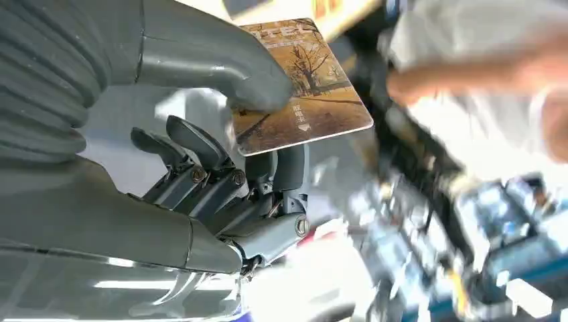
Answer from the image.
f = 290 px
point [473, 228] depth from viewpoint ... 1.66 meters.
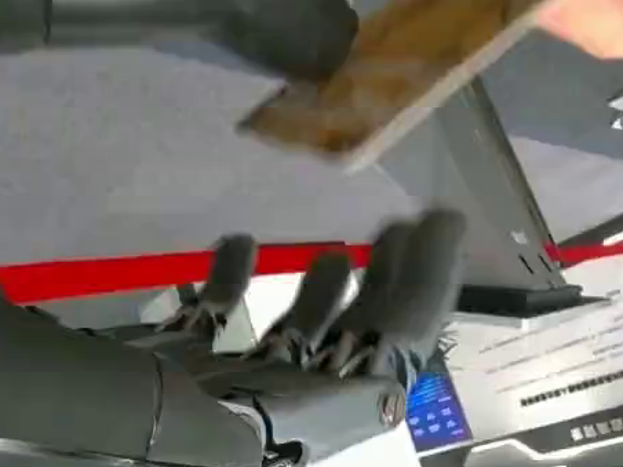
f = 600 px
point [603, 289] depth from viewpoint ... 6.86 meters.
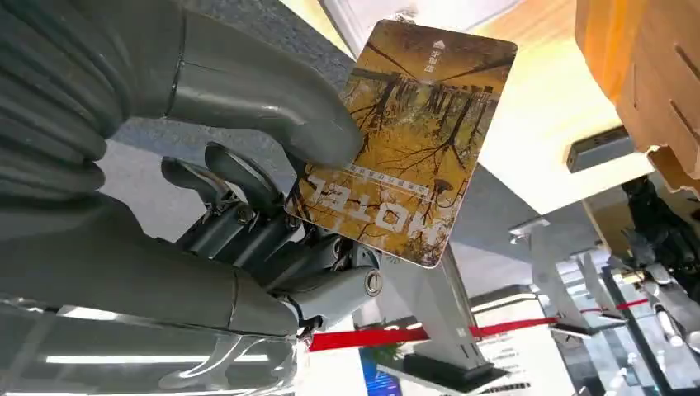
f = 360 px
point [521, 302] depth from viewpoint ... 6.80 meters.
